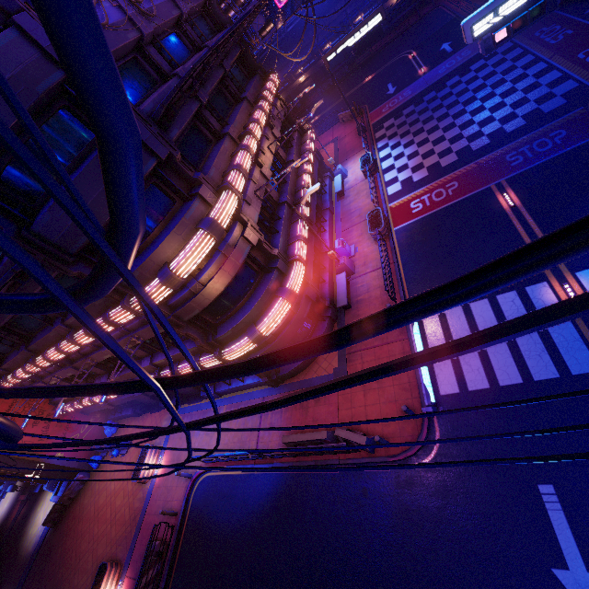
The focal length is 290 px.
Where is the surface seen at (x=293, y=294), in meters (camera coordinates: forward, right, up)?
(13.60, -0.06, -0.02)

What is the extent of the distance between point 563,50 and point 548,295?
59.1 ft

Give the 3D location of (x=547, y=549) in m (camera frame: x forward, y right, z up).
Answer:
(8.05, 6.90, -6.98)

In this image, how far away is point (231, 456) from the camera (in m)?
16.4

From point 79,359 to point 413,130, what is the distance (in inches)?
1131

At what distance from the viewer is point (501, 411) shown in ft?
33.9

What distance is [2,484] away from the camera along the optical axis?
33.0 metres

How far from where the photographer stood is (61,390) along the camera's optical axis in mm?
1761

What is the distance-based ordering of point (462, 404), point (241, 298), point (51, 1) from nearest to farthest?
point (51, 1), point (462, 404), point (241, 298)

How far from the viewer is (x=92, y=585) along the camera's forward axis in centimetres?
1630

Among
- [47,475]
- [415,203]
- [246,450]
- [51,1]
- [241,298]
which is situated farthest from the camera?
[47,475]

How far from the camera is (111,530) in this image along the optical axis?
62.7 feet

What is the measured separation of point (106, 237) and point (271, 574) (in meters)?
15.9

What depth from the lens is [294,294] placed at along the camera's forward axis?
13.6 m

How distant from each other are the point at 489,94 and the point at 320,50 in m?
32.5

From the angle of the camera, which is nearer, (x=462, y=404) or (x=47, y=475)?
(x=462, y=404)

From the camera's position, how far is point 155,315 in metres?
1.21

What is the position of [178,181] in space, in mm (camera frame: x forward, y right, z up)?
(11125, -4398, 4259)

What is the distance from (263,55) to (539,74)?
37289 millimetres

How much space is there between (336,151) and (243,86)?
12951 millimetres

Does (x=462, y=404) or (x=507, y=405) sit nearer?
(x=507, y=405)

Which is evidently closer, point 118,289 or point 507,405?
point 507,405

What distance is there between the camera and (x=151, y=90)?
11977 mm
